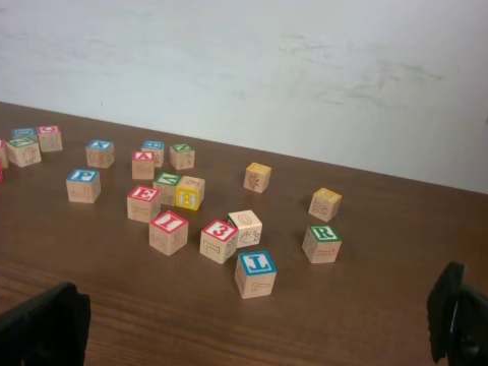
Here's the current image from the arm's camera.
Input: If the yellow cube at pixel 190,188 were pushed toward the left edge of the photo, would it get horizontally farther from the blue-printed cube at pixel 84,183?
Output: no
Input: If the robot turned its wrist camera as little as possible so that the blue-printed cube at pixel 84,183 just slipped out of view, would it turn left or right?
Output: right
